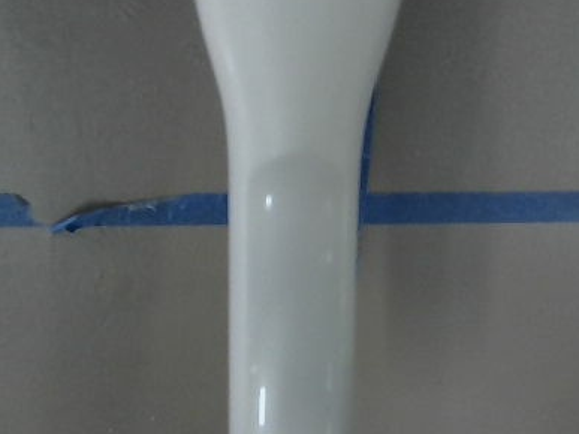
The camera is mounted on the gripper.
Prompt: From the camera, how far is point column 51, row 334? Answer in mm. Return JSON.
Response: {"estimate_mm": 202}

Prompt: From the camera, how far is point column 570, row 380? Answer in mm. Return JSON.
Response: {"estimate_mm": 229}

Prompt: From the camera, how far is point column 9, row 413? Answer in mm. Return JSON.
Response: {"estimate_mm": 215}

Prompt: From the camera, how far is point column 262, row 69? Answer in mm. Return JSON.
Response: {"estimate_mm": 113}

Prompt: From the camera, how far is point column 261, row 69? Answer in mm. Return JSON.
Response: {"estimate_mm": 113}

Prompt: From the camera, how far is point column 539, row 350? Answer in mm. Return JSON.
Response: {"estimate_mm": 221}

